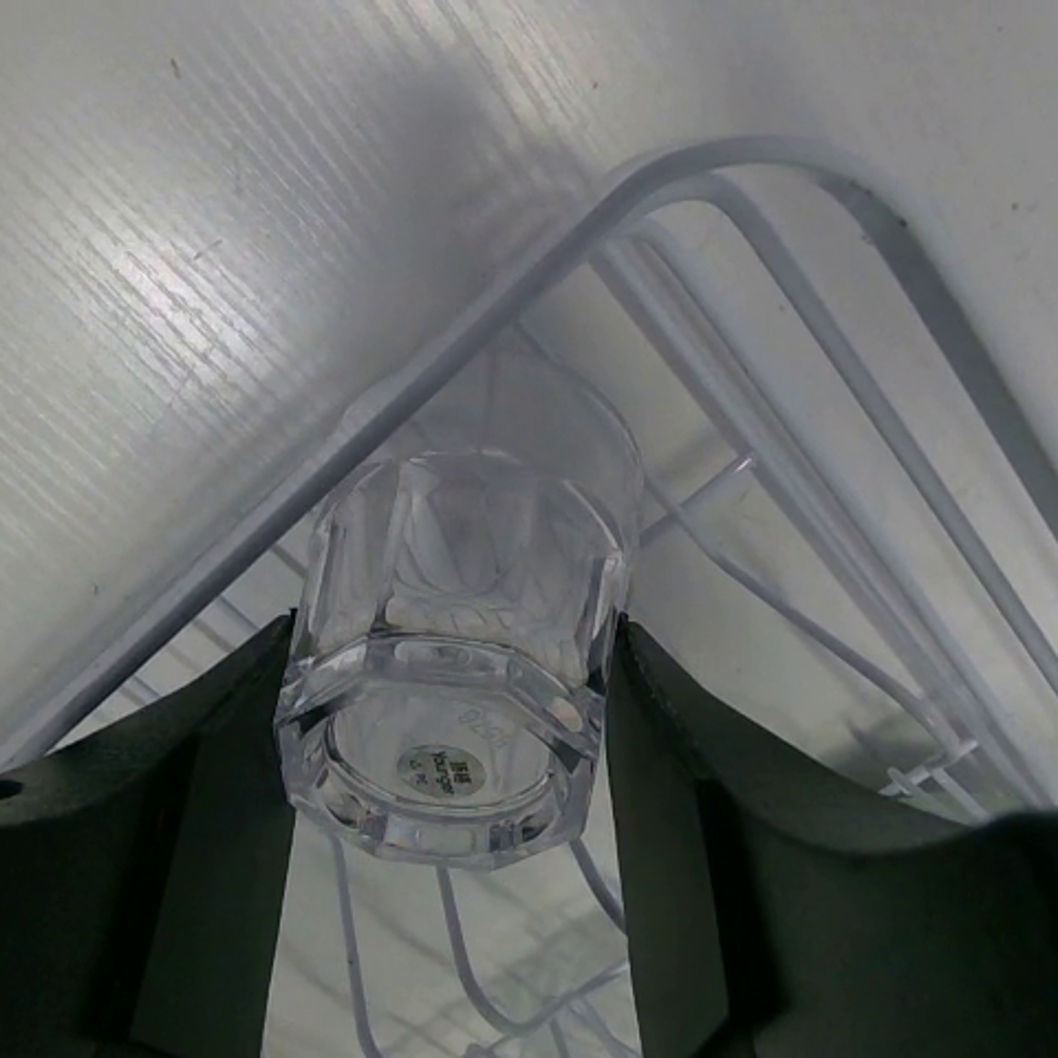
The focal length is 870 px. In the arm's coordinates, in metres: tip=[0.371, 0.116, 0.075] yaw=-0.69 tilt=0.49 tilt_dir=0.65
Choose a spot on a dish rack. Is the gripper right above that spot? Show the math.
Dish rack: pixel (642, 254)
Where the gripper would land: (460, 637)
Offset right in the picture ≈ 0.044 m
Offset up in the picture ≈ 0.057 m
Picture right, in the arm's axes = (cos(yaw), sin(yaw)) = (cos(-0.69), sin(-0.69)) = (0.771, -0.637)
Picture up, in the arm's axes = (-sin(yaw), cos(yaw)) = (0.637, 0.771)
Move = offset right · picture right + offset up · picture up = 0.044 · (0.771, -0.637) + 0.057 · (0.637, 0.771) = (0.070, 0.016) m
Goal = tip + move = (0.371, 0.116) + (0.070, 0.016) = (0.441, 0.132) m
Length of the move = √(0.070² + 0.016²) = 0.072 m
Lined up (within 0.02 m)? 0.072 ≥ 0.02, so no
